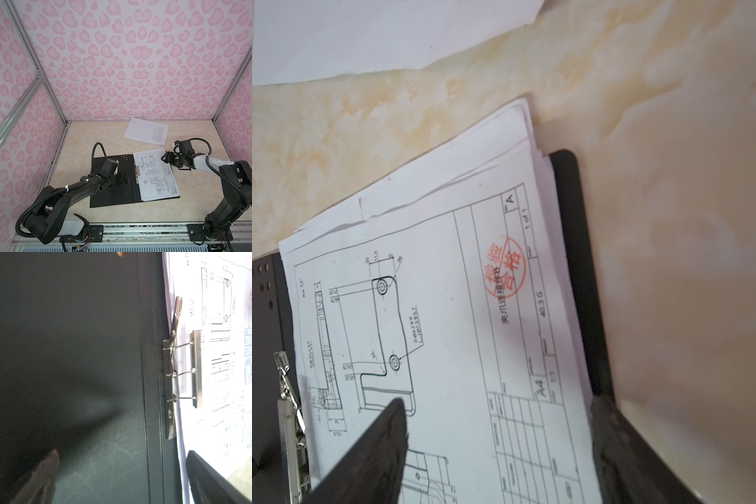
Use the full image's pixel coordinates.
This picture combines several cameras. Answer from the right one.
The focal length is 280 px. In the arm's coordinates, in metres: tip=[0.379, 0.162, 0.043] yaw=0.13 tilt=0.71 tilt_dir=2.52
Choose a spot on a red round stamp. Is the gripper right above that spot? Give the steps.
Red round stamp: at (506, 271)
Going straight down, the gripper lands at: (528, 383)
Error right in the picture ≈ -0.011 m
Error up in the picture ≈ 0.043 m
Picture right, in the arm's axes = (cos(yaw), sin(yaw)) = (cos(0.13), sin(0.13)) = (0.992, 0.130)
Picture up, in the arm's axes = (-sin(yaw), cos(yaw)) = (-0.130, 0.992)
Move = error right × picture right + error up × picture up = -0.011 × (0.992, 0.130) + 0.043 × (-0.130, 0.992) = (-0.017, 0.041) m
Goal = tip + move = (0.379, 0.162) + (-0.017, 0.041) = (0.362, 0.203) m
Distance to move = √((-0.017)² + 0.041²) = 0.044 m
Lined up (within 0.02 m)? 0.044 ≥ 0.02, so no
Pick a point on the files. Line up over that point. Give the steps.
Files: at (445, 348)
Going straight down, the gripper lands at: (528, 383)
Error right in the picture ≈ -0.045 m
Error up in the picture ≈ 0.006 m
Picture right, in the arm's axes = (cos(yaw), sin(yaw)) = (cos(0.13), sin(0.13)) = (0.992, 0.130)
Picture up, in the arm's axes = (-sin(yaw), cos(yaw)) = (-0.130, 0.992)
Move = error right × picture right + error up × picture up = -0.045 × (0.992, 0.130) + 0.006 × (-0.130, 0.992) = (-0.045, 0.000) m
Goal = tip + move = (0.379, 0.162) + (-0.045, 0.000) = (0.334, 0.162) m
Distance to move = √((-0.045)² + 0.000²) = 0.045 m
Lined up already (within 0.02 m)? 0.045 ≥ 0.02, so no
